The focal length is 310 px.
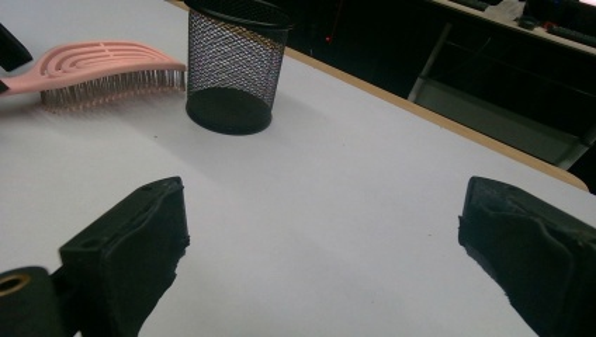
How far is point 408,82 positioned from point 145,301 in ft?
5.670

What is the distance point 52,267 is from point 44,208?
0.043 metres

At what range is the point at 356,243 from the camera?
20.9 cm

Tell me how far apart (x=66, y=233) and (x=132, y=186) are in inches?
1.85

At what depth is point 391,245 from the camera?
216mm

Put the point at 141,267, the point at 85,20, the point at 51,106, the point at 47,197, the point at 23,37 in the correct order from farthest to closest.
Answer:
1. the point at 85,20
2. the point at 23,37
3. the point at 51,106
4. the point at 47,197
5. the point at 141,267

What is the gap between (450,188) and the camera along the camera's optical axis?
0.292 metres

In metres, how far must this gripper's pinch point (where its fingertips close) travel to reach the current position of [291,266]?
0.089

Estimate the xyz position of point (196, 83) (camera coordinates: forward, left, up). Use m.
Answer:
(0.261, 0.087, 0.073)

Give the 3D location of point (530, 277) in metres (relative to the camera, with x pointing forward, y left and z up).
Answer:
(0.067, -0.052, -0.024)

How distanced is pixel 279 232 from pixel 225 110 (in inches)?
4.82

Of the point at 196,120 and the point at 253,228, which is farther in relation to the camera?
the point at 196,120

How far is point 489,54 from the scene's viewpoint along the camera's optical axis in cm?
144.7

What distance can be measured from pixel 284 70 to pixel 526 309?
0.403 meters

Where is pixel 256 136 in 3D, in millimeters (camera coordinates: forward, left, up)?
(282, 37, 29)

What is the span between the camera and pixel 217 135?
0.881ft

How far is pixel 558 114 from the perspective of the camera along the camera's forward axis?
1373 mm

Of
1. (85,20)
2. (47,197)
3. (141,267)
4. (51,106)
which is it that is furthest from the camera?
(85,20)

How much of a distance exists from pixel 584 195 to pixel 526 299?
40.1 cm

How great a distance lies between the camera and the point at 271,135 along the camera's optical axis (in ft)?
0.949

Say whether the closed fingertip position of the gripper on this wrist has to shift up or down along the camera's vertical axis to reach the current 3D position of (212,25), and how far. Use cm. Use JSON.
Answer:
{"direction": "up", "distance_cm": 11.2}

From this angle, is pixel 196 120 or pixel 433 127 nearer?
pixel 196 120

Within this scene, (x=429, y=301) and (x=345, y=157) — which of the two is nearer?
(x=429, y=301)

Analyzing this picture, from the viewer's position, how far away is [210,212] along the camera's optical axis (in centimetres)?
20.0

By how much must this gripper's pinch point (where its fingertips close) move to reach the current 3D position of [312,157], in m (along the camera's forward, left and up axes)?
(0.164, -0.005, 0.016)

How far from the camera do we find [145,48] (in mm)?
295

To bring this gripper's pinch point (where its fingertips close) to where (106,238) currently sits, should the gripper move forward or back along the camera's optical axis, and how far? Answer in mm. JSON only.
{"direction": "back", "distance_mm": 53}
